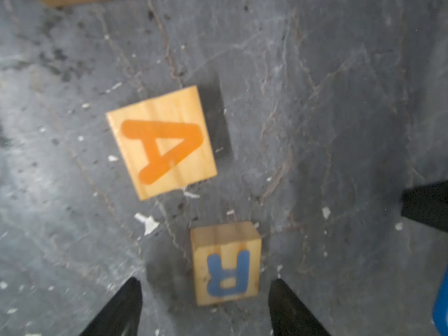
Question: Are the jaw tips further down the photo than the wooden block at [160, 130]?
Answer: Yes.

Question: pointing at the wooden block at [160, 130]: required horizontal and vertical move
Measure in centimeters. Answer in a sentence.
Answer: The alignment correction needed for the wooden block at [160, 130] in the end effector's frame is 1.6 centimeters left and 6.7 centimeters up.

